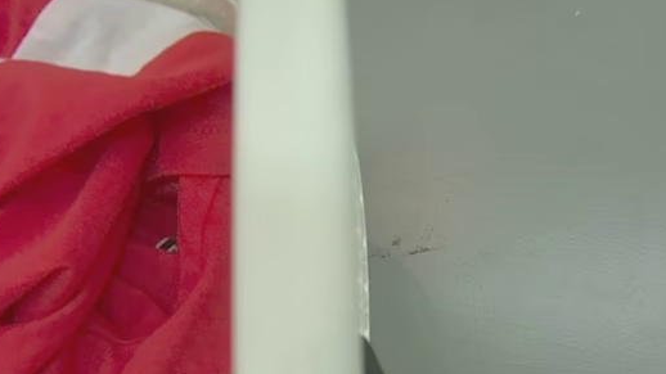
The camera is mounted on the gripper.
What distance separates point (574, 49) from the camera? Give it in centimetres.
~33.5 cm
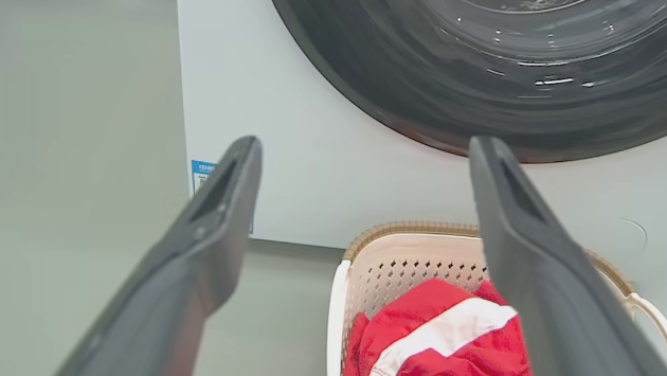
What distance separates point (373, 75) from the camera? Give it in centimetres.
~44.2 cm
